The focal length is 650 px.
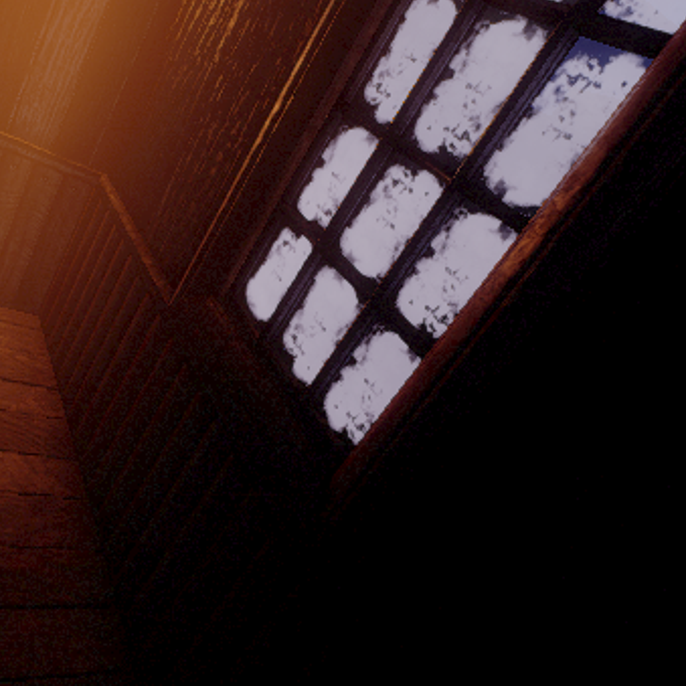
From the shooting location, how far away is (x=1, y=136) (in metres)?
2.83

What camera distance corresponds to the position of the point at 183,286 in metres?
2.19

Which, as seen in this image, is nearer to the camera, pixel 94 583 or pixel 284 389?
pixel 284 389

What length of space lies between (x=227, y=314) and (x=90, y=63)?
165 centimetres

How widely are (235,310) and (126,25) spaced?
166 centimetres

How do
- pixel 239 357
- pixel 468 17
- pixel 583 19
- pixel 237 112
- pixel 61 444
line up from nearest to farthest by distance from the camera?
1. pixel 583 19
2. pixel 468 17
3. pixel 239 357
4. pixel 237 112
5. pixel 61 444

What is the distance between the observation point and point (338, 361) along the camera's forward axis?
1.71m

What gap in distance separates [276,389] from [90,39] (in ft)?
6.71

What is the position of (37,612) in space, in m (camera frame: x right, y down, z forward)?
(-0.98, 0.86, 1.90)

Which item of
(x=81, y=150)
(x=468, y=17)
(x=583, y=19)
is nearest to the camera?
(x=583, y=19)

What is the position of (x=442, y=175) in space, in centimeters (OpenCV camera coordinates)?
(22, -39, 160)

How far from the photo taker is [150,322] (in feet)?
7.88

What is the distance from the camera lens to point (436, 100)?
31.6 m

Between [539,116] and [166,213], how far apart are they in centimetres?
4347

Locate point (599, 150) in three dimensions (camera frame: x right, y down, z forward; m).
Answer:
(0.44, -0.33, 1.25)

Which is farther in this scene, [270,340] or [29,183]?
[29,183]

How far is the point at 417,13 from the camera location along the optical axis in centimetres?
194

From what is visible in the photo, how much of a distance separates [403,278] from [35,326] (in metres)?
2.43

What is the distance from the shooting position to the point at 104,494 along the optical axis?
2364mm

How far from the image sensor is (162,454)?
2121 millimetres

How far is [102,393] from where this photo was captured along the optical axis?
8.45 ft

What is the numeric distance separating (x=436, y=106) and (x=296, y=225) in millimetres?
31929
